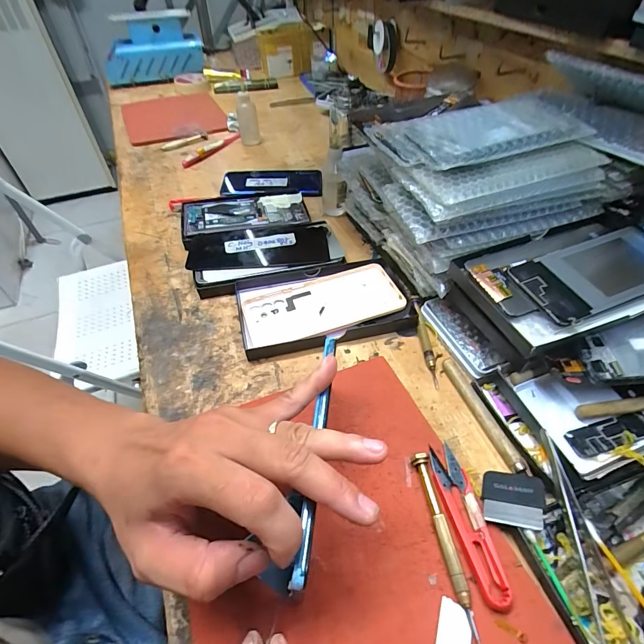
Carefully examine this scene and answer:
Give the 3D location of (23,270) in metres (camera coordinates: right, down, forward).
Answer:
(-1.142, -0.198, 1.416)

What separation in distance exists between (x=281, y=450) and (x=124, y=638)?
0.29m

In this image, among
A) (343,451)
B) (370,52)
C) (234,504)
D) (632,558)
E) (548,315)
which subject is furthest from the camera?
(370,52)

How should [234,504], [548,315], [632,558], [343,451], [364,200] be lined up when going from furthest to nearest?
[364,200] > [548,315] > [632,558] > [343,451] > [234,504]

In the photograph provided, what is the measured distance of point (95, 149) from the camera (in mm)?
1715

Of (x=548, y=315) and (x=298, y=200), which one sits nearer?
(x=548, y=315)

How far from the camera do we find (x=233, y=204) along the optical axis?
0.50 m

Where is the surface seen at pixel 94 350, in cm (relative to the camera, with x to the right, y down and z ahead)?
(-45.0, 5.7, 73.2)

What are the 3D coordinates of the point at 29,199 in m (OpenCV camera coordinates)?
(-0.590, -0.246, 0.744)

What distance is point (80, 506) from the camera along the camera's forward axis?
0.36 metres

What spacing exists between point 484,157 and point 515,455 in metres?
0.24

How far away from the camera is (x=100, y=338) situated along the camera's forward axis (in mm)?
753

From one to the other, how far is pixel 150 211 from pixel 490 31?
0.52 metres

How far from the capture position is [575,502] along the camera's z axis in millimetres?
245

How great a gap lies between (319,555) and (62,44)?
2160 millimetres

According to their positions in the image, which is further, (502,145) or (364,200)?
(364,200)

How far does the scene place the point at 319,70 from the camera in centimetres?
81.6

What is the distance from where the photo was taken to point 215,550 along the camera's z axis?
0.594 ft

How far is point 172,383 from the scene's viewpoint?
33.4cm

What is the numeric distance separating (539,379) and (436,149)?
209 millimetres

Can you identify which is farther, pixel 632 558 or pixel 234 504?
pixel 632 558

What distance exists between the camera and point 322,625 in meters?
0.22

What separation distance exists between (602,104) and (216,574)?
0.52m
